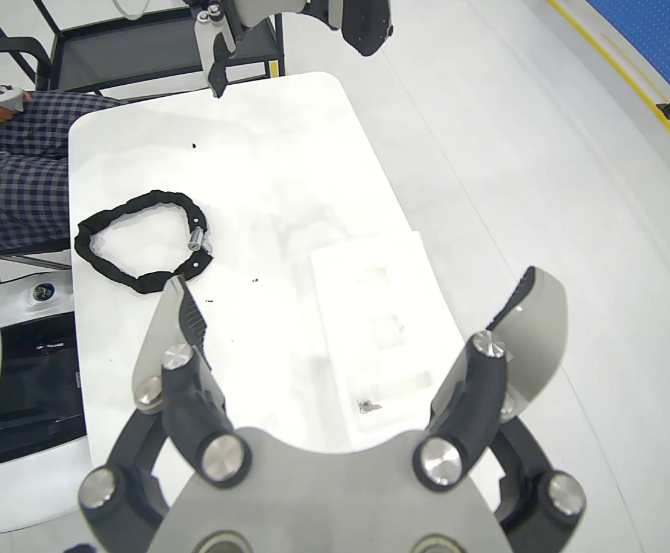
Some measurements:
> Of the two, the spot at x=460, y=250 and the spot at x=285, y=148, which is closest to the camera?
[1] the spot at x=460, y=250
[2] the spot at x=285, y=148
2
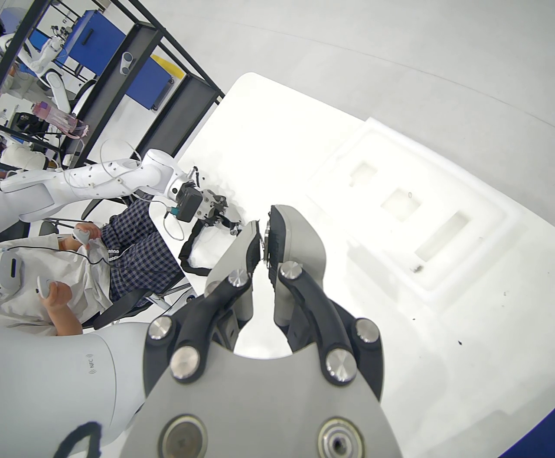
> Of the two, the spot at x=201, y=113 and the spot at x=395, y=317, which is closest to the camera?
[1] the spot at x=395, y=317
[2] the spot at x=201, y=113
1
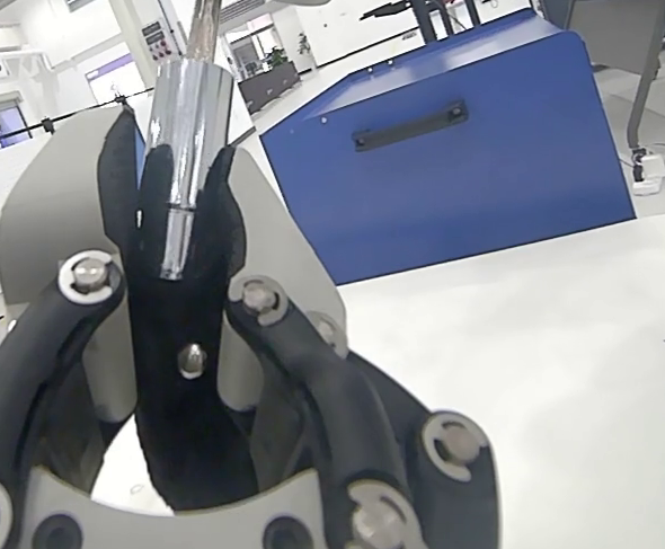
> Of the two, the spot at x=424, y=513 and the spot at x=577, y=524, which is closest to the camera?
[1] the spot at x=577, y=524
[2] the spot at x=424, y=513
2
